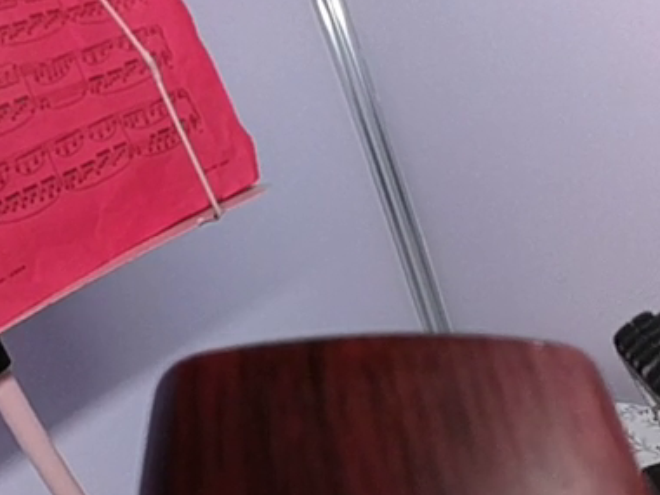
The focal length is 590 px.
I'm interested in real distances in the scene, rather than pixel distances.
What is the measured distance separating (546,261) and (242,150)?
52.2cm

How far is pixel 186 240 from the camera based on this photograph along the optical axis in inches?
26.54

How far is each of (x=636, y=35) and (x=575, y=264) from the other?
1.005 ft

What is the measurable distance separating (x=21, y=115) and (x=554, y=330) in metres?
0.72

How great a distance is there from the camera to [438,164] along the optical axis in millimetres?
826

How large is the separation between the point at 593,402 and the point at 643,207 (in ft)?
2.18

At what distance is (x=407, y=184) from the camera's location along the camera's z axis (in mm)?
879

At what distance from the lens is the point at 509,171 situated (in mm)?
748

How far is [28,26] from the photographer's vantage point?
290mm

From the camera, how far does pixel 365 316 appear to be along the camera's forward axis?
0.86 metres

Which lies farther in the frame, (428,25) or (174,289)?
(428,25)

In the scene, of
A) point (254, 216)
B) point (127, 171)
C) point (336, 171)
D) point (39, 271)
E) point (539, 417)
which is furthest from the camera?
point (336, 171)

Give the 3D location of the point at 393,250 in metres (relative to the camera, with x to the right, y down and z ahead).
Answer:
(0.097, 0.005, 0.907)

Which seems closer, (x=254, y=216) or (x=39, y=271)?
(x=39, y=271)

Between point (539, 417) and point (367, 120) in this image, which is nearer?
point (539, 417)

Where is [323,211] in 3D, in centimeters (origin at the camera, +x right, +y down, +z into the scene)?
(-0.8, -5.0, 81.5)

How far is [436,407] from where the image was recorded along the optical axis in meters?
0.06

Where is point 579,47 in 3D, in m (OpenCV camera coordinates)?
(0.282, -0.234, 0.615)

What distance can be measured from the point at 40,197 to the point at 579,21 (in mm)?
582

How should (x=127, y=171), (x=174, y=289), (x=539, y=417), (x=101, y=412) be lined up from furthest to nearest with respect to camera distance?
(x=174, y=289) → (x=101, y=412) → (x=127, y=171) → (x=539, y=417)

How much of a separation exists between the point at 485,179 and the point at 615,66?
9.61 inches

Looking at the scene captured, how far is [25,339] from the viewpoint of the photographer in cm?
54.1

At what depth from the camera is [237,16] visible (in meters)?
0.73
